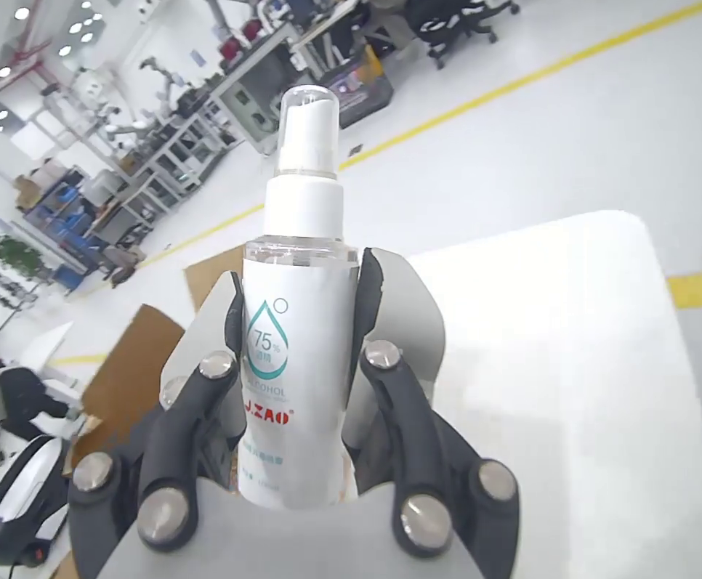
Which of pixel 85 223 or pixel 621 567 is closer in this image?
pixel 621 567

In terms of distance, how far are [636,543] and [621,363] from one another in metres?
0.16

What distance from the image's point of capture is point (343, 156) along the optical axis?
2549 mm

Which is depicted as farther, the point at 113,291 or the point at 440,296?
the point at 113,291

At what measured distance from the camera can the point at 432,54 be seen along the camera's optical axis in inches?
101.34

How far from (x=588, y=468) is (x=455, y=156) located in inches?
68.17

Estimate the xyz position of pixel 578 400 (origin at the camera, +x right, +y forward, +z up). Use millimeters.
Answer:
(225, 364, -109)

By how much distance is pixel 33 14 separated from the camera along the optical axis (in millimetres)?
6063

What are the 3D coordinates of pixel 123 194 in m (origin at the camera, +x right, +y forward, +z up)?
(-3.144, 4.441, 1.330)

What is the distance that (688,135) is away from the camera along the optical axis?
1165 mm

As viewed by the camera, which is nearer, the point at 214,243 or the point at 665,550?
the point at 665,550

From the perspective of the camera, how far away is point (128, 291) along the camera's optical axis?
3.51 meters

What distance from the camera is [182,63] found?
289.59 inches

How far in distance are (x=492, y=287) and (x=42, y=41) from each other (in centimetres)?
1072.8

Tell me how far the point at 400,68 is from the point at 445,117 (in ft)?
4.12

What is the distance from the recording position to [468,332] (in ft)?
1.56

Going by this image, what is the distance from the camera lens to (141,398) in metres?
0.42
